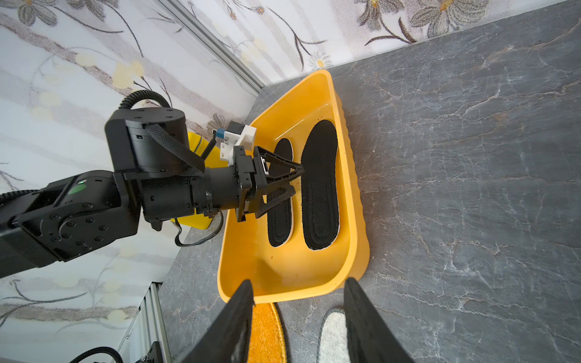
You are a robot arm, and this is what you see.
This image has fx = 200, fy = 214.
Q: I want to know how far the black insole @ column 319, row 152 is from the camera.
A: 37.1cm
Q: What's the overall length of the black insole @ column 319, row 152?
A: 22.4cm
